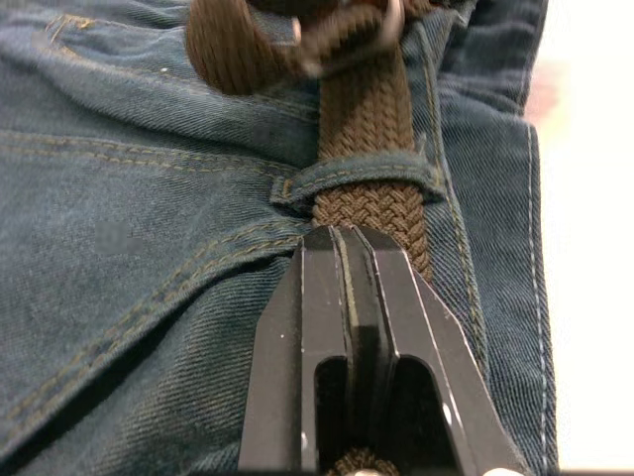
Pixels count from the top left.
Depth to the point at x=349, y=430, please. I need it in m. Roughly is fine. 0.06
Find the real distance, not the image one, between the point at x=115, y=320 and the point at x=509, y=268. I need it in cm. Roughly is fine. 10
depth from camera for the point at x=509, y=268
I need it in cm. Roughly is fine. 11
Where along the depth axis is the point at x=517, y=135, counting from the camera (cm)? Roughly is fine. 13
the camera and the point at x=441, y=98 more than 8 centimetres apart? yes
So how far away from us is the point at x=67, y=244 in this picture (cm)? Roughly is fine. 11
